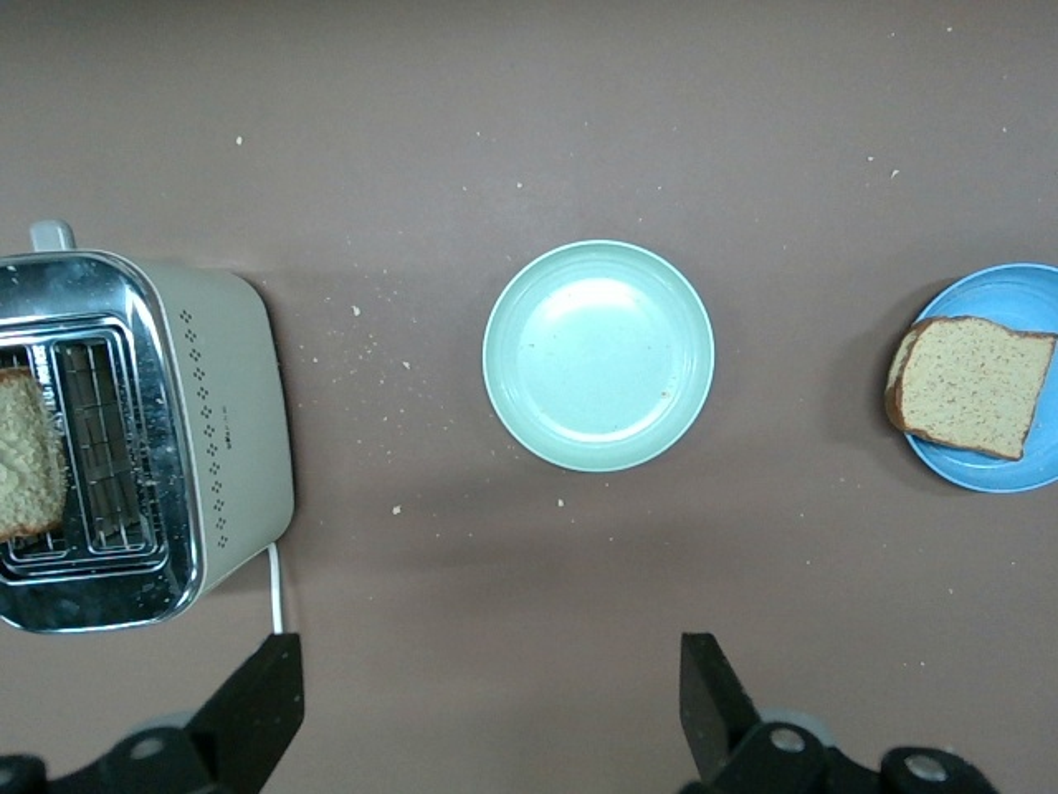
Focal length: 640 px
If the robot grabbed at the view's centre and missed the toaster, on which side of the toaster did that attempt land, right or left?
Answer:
right
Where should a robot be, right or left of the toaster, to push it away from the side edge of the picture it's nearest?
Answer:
left
